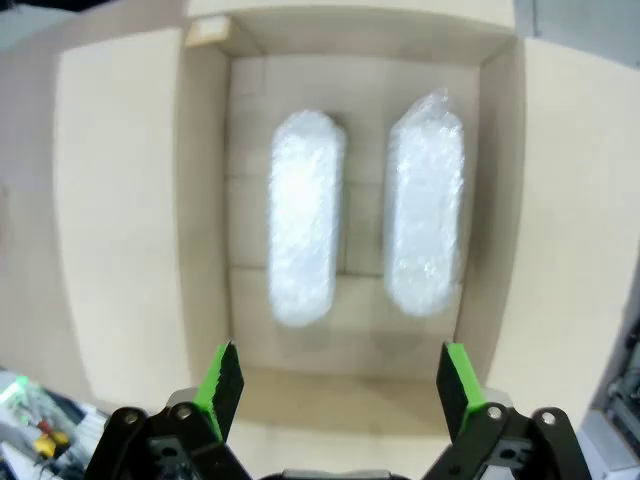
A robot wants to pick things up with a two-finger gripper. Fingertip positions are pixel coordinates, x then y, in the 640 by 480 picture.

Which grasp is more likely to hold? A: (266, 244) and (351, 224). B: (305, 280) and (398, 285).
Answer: A

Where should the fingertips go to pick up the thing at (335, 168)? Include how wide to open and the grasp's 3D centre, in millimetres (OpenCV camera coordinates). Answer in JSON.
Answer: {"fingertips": [[265, 217], [351, 223]], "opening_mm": 74, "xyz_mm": [-11, -25, 305]}

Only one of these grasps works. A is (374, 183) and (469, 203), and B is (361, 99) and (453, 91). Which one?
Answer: A

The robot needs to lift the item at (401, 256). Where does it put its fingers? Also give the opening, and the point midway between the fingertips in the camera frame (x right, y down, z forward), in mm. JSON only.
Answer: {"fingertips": [[378, 206], [464, 211]], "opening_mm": 72, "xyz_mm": [82, -33, 285]}

